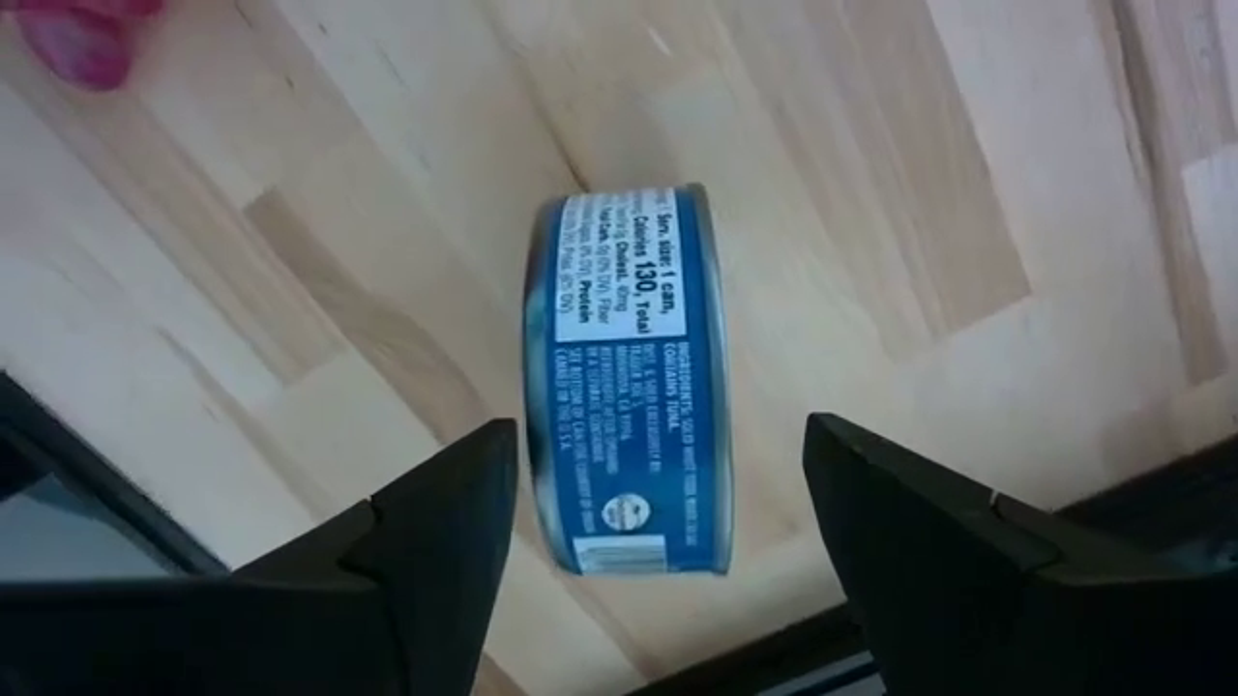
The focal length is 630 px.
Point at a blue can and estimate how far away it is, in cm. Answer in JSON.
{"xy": [627, 377], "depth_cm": 10.1}
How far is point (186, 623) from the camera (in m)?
0.03
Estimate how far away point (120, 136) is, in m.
0.16
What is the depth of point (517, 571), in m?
0.22
